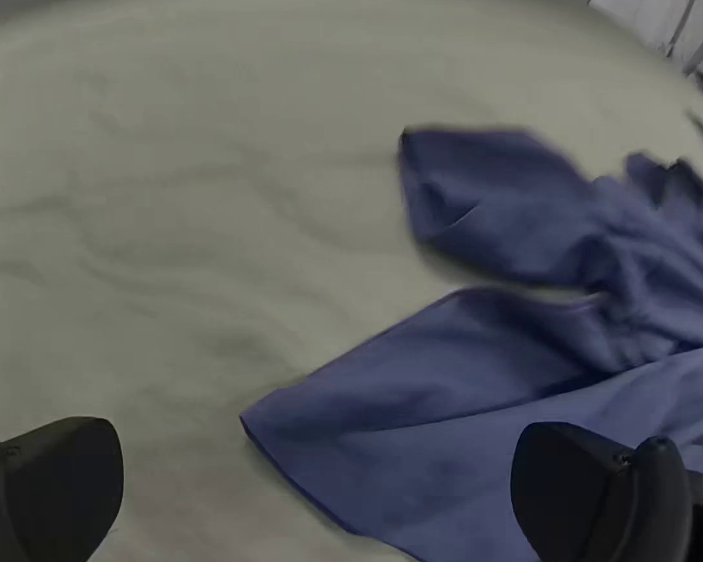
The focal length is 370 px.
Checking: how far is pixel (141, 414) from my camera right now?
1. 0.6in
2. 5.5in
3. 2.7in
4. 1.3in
2. 5.5in
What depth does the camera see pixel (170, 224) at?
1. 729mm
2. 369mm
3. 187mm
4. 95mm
3. 187mm
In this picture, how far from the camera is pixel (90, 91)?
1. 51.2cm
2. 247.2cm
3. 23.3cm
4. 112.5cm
3. 23.3cm
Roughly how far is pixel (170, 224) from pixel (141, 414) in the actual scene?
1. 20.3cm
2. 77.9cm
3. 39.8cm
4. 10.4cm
4. 10.4cm
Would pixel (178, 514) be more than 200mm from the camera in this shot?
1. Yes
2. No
2. No
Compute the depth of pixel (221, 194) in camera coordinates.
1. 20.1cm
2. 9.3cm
1. 20.1cm
